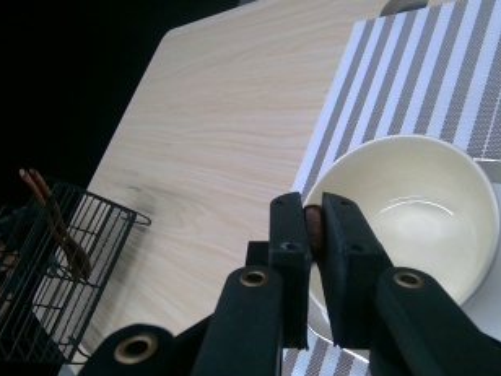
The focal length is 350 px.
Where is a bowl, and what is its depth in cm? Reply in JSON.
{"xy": [418, 202], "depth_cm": 25.3}
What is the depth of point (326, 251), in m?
0.10
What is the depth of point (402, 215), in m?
0.26
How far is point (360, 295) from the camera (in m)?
0.08
